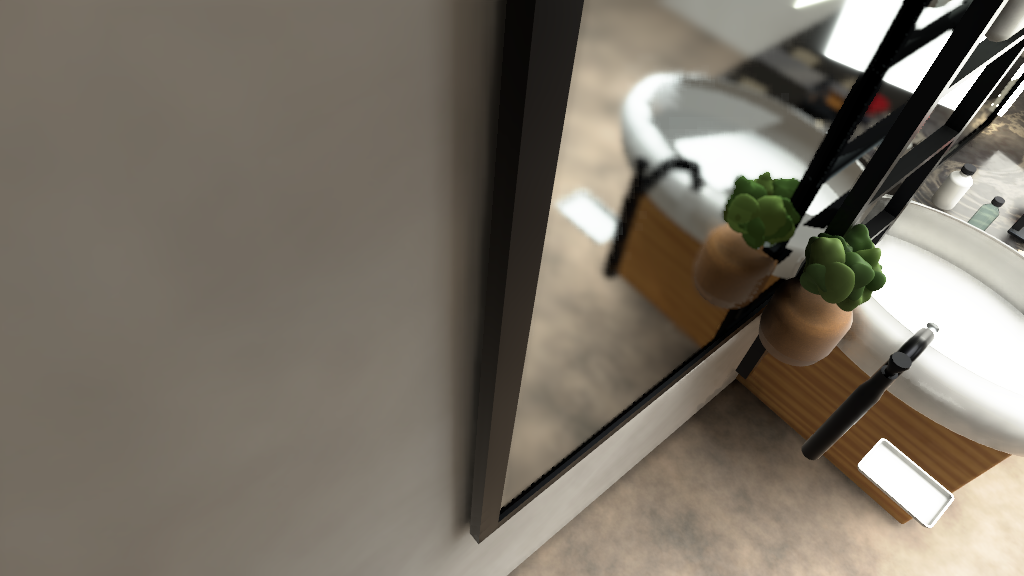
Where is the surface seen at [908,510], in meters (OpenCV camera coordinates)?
(0.871, 0.489, 1.493)

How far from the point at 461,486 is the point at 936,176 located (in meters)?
1.921

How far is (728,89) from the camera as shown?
0.797 m

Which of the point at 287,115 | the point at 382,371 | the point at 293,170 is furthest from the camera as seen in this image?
the point at 382,371

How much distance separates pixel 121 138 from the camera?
389mm

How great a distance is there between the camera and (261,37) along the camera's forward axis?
40.5 cm

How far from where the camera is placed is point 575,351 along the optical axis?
105.1 cm

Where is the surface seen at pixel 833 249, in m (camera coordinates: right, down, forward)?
(0.700, -0.084, 1.479)

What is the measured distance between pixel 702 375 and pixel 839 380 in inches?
19.73

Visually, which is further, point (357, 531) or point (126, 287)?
point (357, 531)

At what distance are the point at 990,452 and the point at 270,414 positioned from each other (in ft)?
6.823

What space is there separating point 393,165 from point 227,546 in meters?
0.525

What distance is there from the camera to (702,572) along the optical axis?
2218 millimetres

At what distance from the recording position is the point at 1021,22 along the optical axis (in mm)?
1215

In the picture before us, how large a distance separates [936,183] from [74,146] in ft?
8.052

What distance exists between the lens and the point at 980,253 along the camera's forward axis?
1903mm

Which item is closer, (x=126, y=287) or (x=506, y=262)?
(x=126, y=287)

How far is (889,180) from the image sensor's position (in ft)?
5.037

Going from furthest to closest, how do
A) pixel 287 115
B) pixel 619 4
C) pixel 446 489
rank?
pixel 446 489, pixel 619 4, pixel 287 115

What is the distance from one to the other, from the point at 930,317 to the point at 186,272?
1922mm

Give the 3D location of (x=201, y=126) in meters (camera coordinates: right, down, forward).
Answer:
(-0.191, -0.099, 0.418)

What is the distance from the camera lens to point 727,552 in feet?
7.426

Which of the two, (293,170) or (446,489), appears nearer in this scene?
(293,170)
